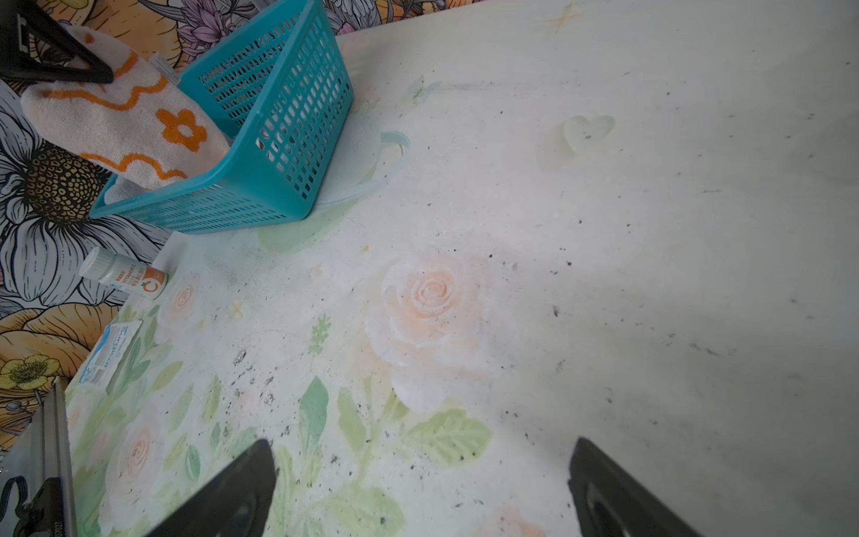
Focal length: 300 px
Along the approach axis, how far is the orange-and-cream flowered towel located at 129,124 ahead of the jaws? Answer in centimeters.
29.9cm

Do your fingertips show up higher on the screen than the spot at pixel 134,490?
Yes

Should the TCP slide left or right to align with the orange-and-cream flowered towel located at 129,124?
Left

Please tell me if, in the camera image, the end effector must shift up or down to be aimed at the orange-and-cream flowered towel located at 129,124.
Up

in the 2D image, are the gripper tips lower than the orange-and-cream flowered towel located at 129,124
Yes

